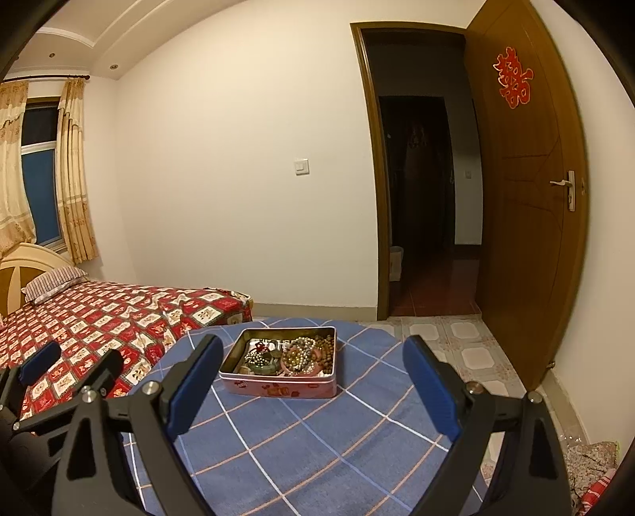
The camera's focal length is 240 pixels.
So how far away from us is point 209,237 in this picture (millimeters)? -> 1732 millimeters
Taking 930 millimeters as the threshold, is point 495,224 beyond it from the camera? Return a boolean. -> True
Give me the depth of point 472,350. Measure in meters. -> 1.134 meters
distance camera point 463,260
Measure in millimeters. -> 2610 millimeters
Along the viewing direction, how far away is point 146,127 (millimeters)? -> 1527 millimeters
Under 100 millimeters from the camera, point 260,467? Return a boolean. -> False
